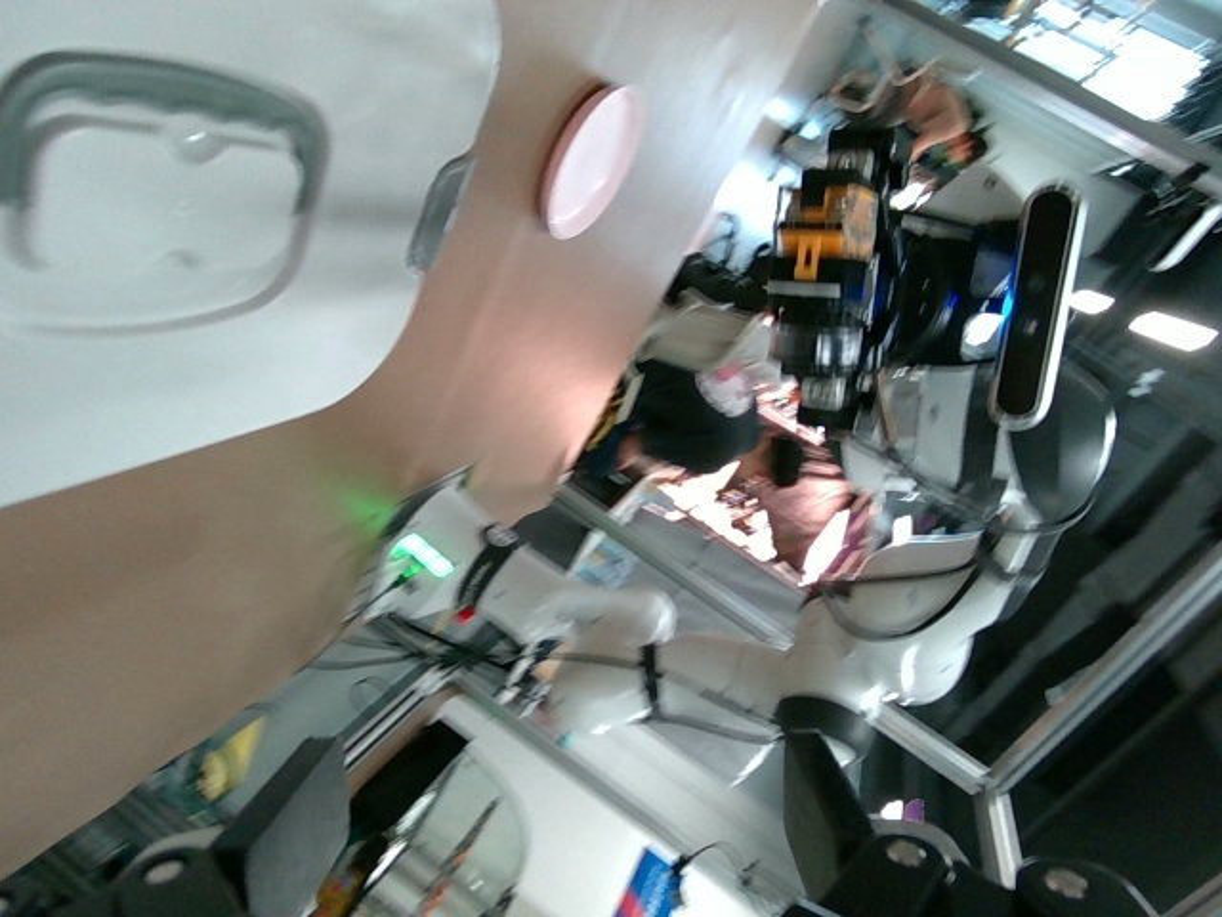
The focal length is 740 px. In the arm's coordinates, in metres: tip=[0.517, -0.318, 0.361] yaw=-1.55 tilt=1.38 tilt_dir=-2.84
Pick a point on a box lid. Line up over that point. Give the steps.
Box lid: pixel (172, 402)
Where the gripper would land: left of the image
Error right in the image ≈ 0.004 m
Error up in the image ≈ -0.116 m
Image right, in the arm's axes = (cos(yaw), sin(yaw)) = (cos(-1.55), sin(-1.55)) = (0.021, -1.000)
Image up, in the arm's axes = (-sin(yaw), cos(yaw)) = (1.000, 0.021)
Move = error right × image right + error up × image up = 0.004 × (0.021, -1.000) + (-0.116) × (1.000, 0.021) = (-0.116, -0.006) m
Target = tip + move = (0.517, -0.318) + (-0.116, -0.006) = (0.401, -0.324) m
Length of the move = √((-0.116)² + (-0.006)²) = 0.116 m
Already lined up (within 0.02 m)? 0.116 ≥ 0.02, so no
